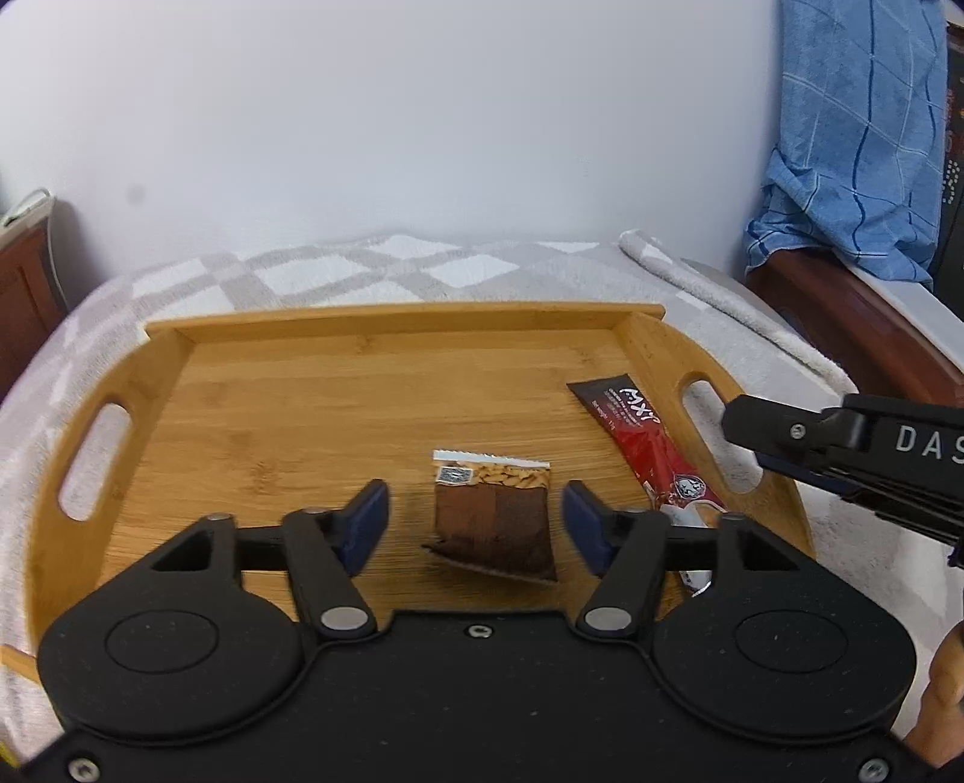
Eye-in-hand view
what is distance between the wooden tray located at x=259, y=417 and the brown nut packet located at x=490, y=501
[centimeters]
13.7 centimetres.
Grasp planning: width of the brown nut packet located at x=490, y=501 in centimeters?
4.6 centimetres.
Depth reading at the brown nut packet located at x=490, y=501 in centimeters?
18.0 centimetres.
